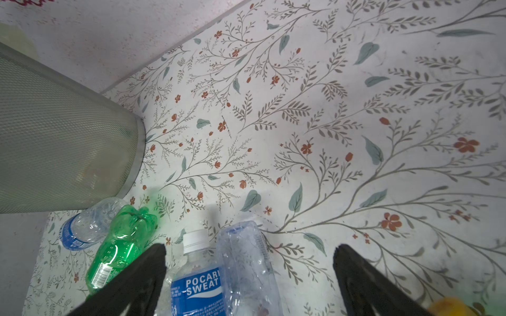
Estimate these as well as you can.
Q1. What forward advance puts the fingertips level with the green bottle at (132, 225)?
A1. 5.4 in

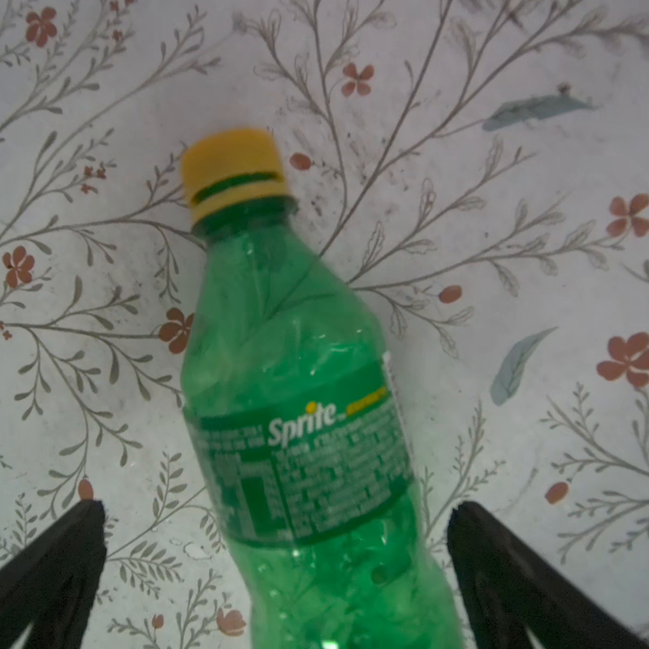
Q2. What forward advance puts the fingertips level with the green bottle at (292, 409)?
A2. 0.5 in

